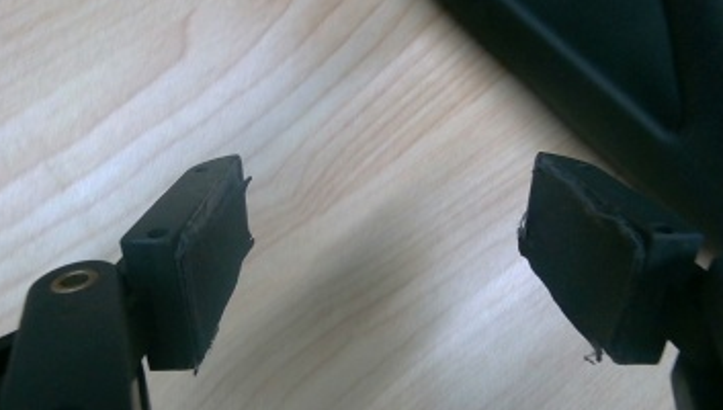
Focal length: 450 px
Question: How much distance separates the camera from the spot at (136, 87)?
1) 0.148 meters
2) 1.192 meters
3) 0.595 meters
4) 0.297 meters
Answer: 1) 0.148 meters

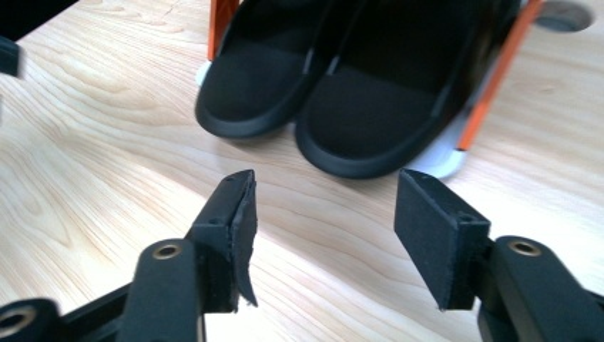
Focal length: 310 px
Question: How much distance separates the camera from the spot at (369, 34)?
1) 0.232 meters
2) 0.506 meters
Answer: 1) 0.232 meters

